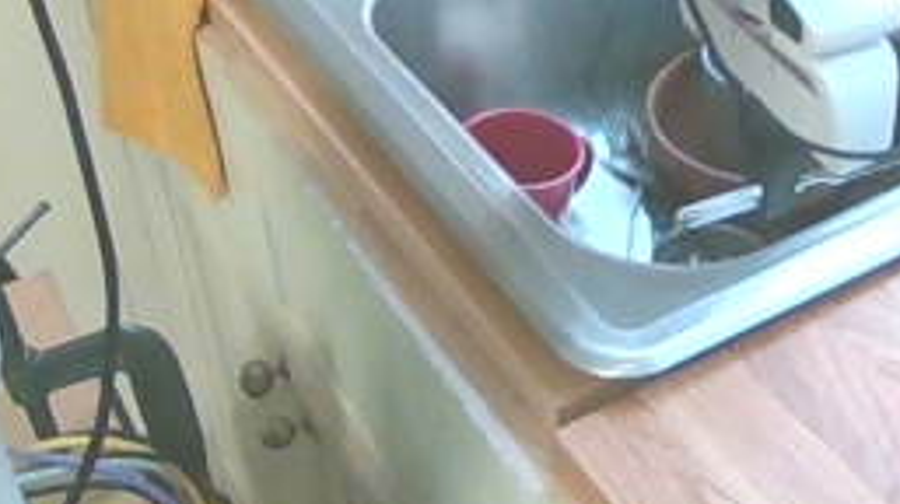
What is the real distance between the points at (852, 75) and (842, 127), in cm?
3.0
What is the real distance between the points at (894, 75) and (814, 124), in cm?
5.5
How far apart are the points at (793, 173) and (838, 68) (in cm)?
14.6
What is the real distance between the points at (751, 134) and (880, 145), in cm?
12.9
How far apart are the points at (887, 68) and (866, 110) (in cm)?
2.6
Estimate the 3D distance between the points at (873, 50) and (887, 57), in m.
0.009
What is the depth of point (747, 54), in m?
0.849
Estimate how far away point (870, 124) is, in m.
0.773
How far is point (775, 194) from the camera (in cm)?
89.6
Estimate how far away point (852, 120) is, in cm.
76.6
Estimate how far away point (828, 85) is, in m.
0.754
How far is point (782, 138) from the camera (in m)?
0.857
